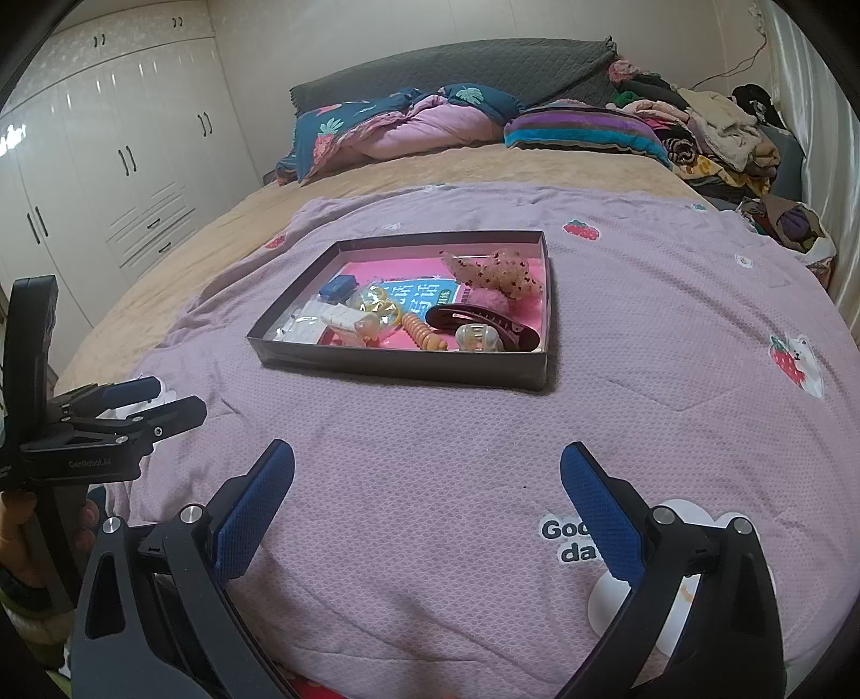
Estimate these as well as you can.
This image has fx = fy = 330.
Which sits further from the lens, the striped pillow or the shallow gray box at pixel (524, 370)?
striped pillow
